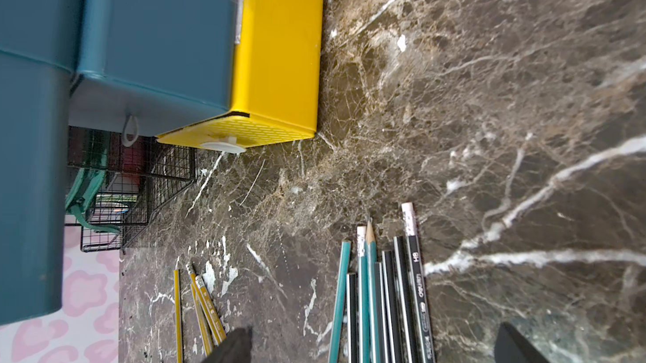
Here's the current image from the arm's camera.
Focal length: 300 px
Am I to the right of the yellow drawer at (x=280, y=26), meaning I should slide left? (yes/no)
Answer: Yes
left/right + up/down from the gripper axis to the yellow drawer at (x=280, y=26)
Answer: Move the gripper 6.6 centimetres to the left and 8.3 centimetres up.
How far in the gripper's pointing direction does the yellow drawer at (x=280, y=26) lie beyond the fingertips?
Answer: The yellow drawer at (x=280, y=26) is 18.3 centimetres ahead.
